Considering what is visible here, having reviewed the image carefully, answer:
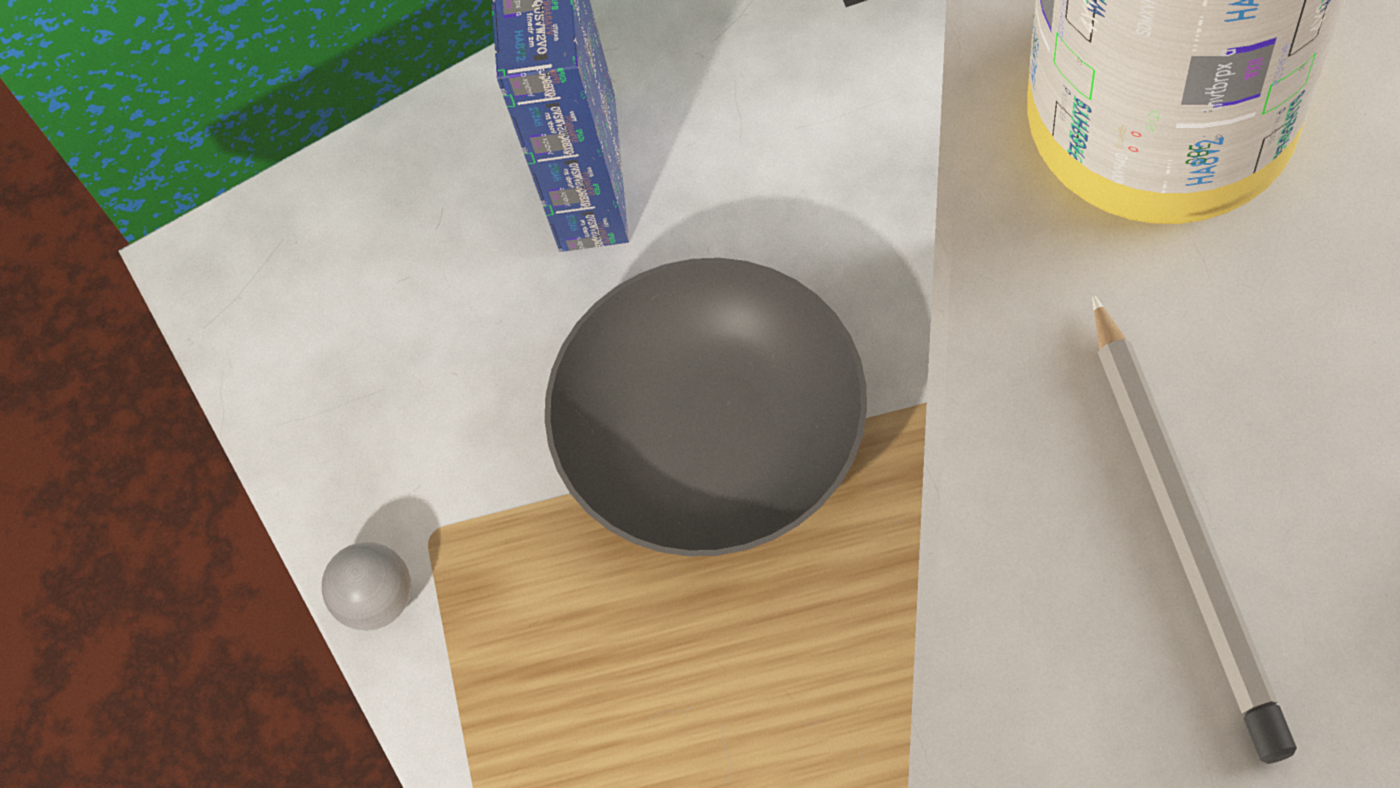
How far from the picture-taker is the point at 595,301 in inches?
42.12

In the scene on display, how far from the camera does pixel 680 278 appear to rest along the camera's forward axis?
103.2 cm

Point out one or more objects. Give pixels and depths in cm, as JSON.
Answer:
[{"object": "box", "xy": [563, 116], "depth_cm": 96.0}, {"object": "pencil", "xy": [1193, 544], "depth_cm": 43.6}]

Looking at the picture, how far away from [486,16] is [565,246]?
1.011 feet

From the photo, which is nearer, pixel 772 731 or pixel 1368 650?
pixel 1368 650

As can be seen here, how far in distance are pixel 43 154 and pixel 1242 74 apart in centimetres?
171.8

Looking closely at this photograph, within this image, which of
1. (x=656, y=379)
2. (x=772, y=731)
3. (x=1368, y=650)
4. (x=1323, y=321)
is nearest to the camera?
(x=1368, y=650)

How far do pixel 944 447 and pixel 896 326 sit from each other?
592 millimetres

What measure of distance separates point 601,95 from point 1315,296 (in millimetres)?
611

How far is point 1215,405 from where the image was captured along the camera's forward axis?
456 millimetres

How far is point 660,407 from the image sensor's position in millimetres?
1037

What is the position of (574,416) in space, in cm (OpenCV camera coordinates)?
(-6.3, 1.1, 101.9)

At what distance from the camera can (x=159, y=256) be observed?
3.635ft

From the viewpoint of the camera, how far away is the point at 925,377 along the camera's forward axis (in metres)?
1.033

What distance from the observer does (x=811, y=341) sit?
102.4 centimetres

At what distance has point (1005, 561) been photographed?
446 millimetres

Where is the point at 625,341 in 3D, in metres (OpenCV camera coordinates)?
(-0.038, -0.027, 1.038)

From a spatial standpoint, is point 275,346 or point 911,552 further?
point 275,346
